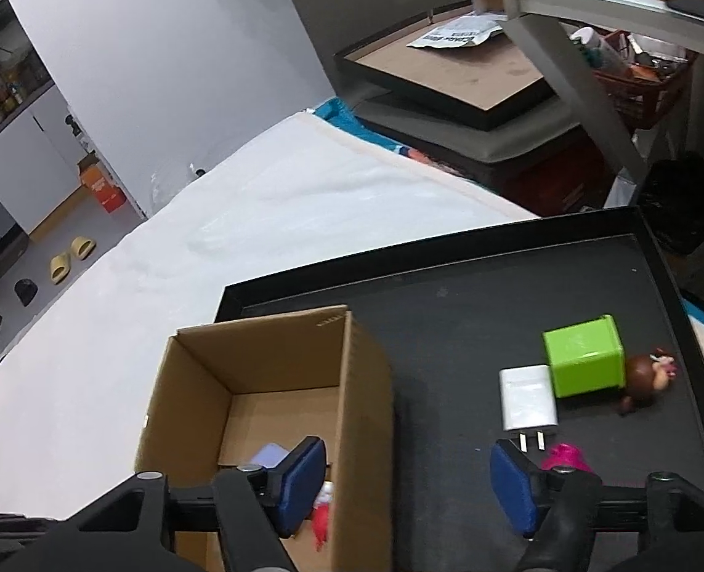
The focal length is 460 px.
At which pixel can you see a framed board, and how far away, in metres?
(455, 77), 0.684 metres

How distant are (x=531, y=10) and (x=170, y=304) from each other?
1.680 ft

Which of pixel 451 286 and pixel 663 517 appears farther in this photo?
pixel 451 286

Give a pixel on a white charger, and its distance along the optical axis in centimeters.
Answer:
(526, 398), 29.1 centimeters

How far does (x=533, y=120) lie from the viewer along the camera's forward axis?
58.8 centimetres

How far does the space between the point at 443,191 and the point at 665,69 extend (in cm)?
41.1

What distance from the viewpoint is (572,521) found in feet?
0.211

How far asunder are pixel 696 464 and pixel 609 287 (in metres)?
0.164

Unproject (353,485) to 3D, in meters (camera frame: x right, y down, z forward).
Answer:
(-0.001, 0.110, 0.239)

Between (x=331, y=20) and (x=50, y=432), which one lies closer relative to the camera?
(x=50, y=432)

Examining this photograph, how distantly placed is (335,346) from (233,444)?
0.131 metres

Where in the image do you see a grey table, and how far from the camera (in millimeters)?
(701,11), 192 millimeters

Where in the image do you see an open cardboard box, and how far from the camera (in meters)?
(363, 398), 0.277 meters

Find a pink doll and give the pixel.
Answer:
(563, 456)

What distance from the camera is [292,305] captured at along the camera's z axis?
0.456m

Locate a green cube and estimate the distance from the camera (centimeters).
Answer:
(585, 354), 26.6 centimeters

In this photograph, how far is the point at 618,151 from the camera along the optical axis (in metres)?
0.544

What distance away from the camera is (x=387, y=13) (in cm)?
82.4

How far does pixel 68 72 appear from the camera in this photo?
48.01 inches

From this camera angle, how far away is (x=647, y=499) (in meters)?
0.068

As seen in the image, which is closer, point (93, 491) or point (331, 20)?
point (93, 491)

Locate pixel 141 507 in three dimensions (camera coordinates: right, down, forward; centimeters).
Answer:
(-4.5, 4.3, 7.9)

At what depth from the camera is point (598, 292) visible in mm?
339
